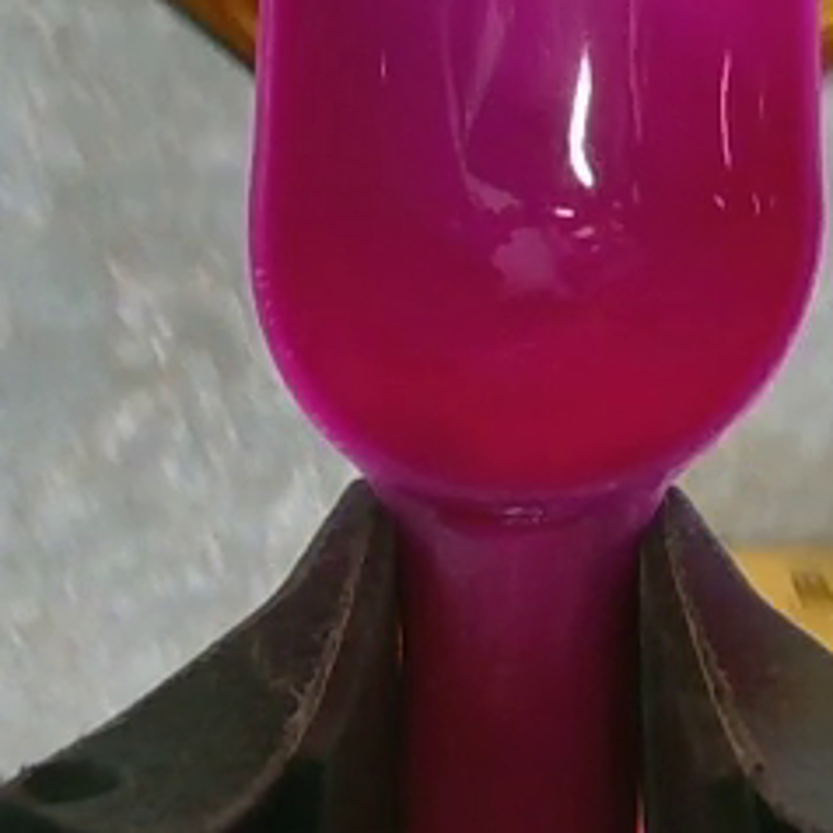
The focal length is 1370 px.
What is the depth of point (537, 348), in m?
0.114
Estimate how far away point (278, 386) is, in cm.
30.6
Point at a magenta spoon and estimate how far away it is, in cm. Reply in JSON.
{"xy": [533, 15], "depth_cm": 11.1}
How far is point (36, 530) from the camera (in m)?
0.317
